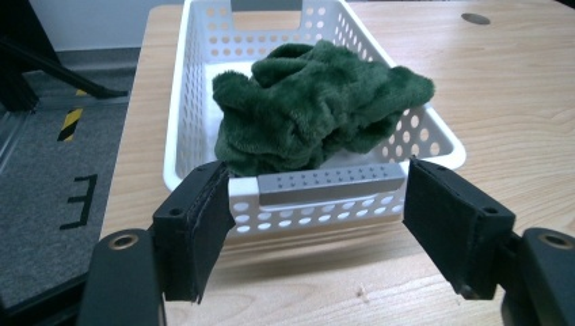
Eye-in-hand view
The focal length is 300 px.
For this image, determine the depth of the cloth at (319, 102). 17.5 centimetres
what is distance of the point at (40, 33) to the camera 104.0 centimetres
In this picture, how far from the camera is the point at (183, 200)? 7.5 centimetres
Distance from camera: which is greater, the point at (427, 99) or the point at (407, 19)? the point at (407, 19)
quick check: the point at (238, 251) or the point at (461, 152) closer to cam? the point at (461, 152)
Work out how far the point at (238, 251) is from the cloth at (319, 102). 11.5 centimetres
